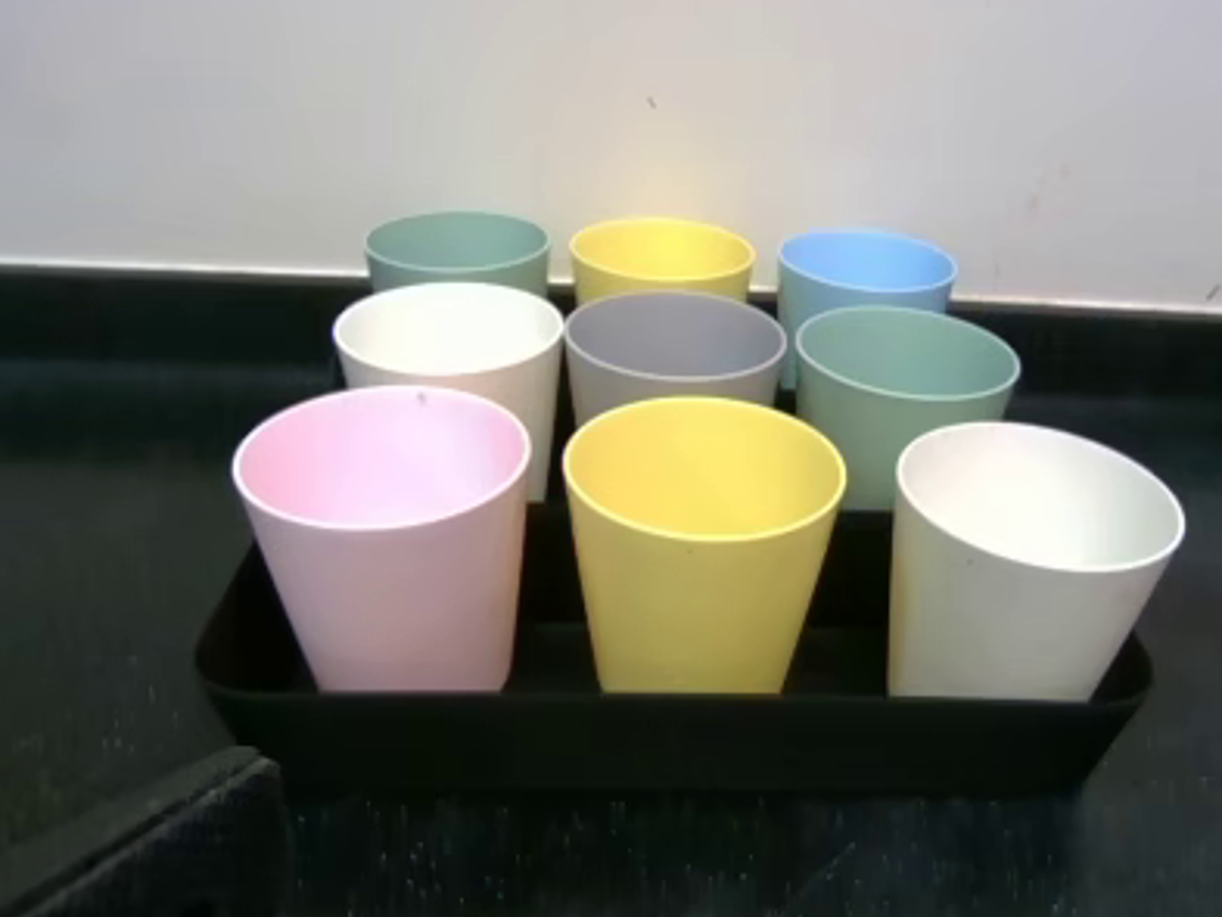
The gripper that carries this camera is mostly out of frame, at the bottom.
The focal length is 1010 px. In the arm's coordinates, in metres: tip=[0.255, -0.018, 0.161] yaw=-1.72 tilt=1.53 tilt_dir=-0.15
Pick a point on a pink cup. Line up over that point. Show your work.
Pink cup: at (387, 536)
Going straight down, the gripper lands: below the picture
Error right in the picture: about -0.083 m
Error up in the picture: about 0.132 m
Picture right, in the arm's axes = (cos(yaw), sin(yaw)) = (cos(-1.72), sin(-1.72)) = (-0.149, -0.989)
Picture up, in the arm's axes = (-sin(yaw), cos(yaw)) = (0.989, -0.149)
Move = error right * picture right + error up * picture up = -0.083 * (-0.149, -0.989) + 0.132 * (0.989, -0.149) = (0.143, 0.062) m
Goal = tip + move = (0.255, -0.018) + (0.143, 0.062) = (0.398, 0.044) m
Distance to move = sqrt(0.143^2 + 0.062^2) = 0.156 m
Already lined up (within 0.02 m)? 0.156 >= 0.02, so no
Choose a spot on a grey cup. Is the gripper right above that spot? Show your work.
Grey cup: at (676, 352)
Going straight down, the gripper lands: below the picture
Error right in the picture: about -0.027 m
Error up in the picture: about 0.283 m
Picture right, in the arm's axes = (cos(yaw), sin(yaw)) = (cos(-1.72), sin(-1.72)) = (-0.149, -0.989)
Picture up, in the arm's axes = (-sin(yaw), cos(yaw)) = (0.989, -0.149)
Move = error right * picture right + error up * picture up = -0.027 * (-0.149, -0.989) + 0.283 * (0.989, -0.149) = (0.284, -0.015) m
Goal = tip + move = (0.255, -0.018) + (0.284, -0.015) = (0.539, -0.033) m
Distance to move = sqrt(0.284^2 + (-0.015)^2) = 0.284 m
Lined up (within 0.02 m)? 0.284 >= 0.02, so no
